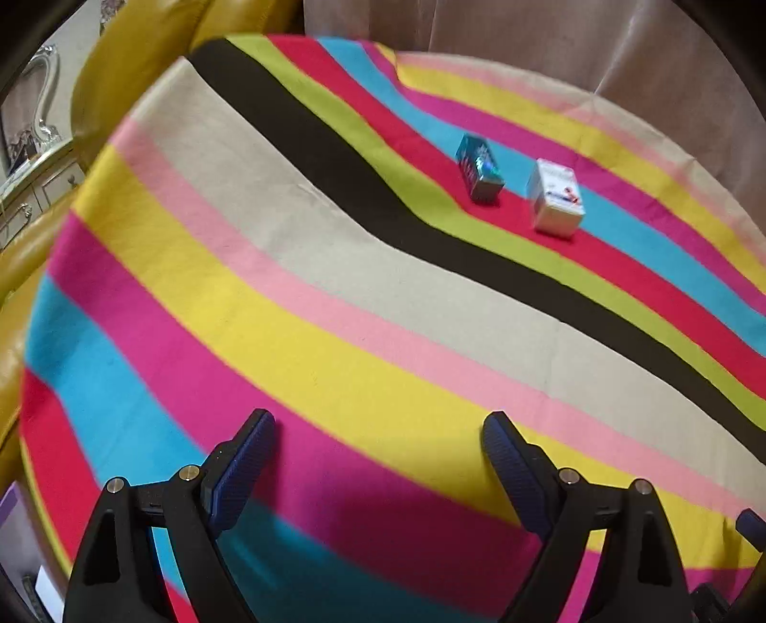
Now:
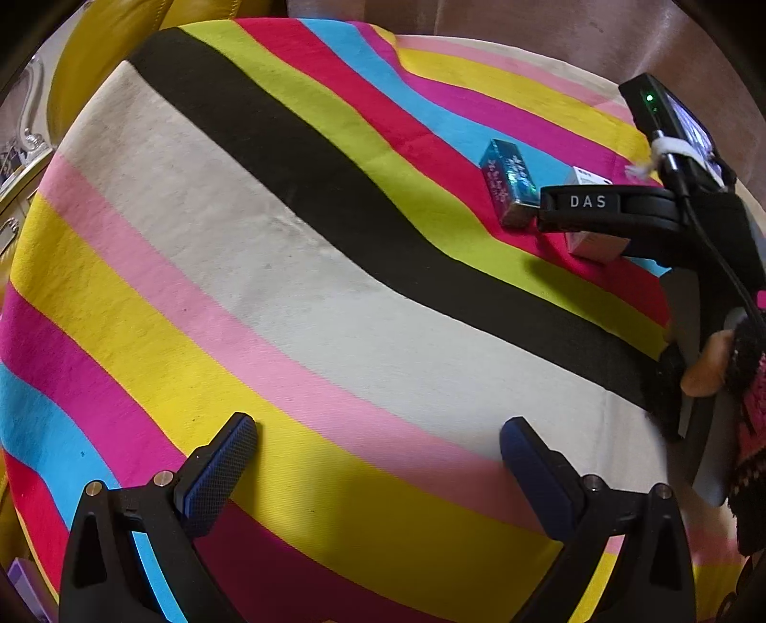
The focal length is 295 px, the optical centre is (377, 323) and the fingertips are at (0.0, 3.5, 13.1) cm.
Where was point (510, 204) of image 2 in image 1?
[476, 182]
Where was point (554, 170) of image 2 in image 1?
[524, 165]
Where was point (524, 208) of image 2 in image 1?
[488, 185]
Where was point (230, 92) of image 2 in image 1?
[267, 94]
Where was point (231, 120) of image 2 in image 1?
[268, 114]
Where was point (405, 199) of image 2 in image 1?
[395, 180]
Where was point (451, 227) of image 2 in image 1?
[430, 203]
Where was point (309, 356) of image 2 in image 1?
[324, 282]
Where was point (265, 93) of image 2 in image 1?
[293, 97]
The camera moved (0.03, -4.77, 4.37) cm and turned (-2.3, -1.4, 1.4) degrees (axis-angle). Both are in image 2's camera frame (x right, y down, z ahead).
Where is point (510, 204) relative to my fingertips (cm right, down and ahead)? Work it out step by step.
Match in image 1: (476, 182)
Lens distortion: too large to triangulate
Depth by eye ≈ 17.7 cm
Right of the camera ≈ 9.2 cm
Down from the camera ≈ -8.2 cm
Offset = (right, down, depth) - fingertips = (9.2, -8.2, 17.7) - (0.0, 3.5, 13.1) = (9.2, -11.7, 4.6) cm
Is that point where the fingertips would close? no
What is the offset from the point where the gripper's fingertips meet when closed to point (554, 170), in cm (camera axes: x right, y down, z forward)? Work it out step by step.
Match in image 1: (524, 165)
Lens distortion: too large to triangulate
Depth by eye ≈ 21.1 cm
Right of the camera ≈ 16.5 cm
Down from the camera ≈ -14.2 cm
Offset = (right, down, depth) - fingertips = (16.5, -14.2, 21.1) - (0.0, 3.5, 13.1) = (16.5, -17.7, 8.0) cm
Is that point where the fingertips would close? no
